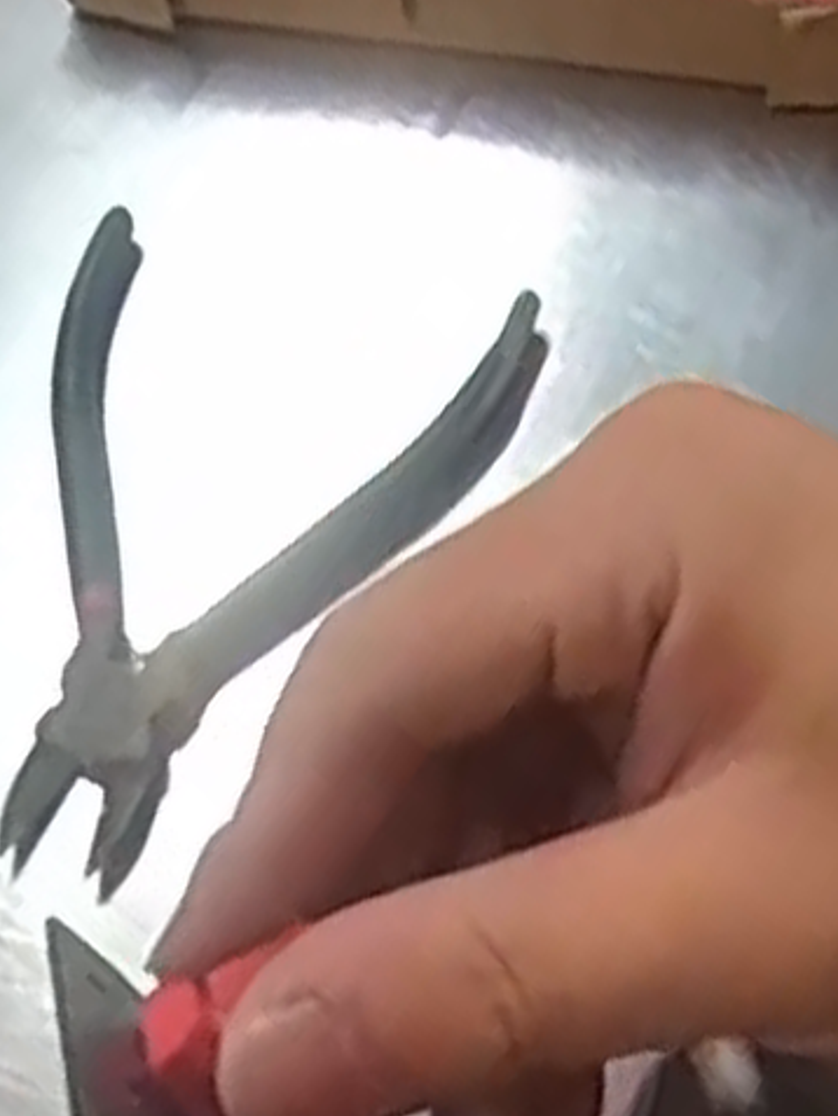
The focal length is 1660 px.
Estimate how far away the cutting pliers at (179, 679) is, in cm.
33.8
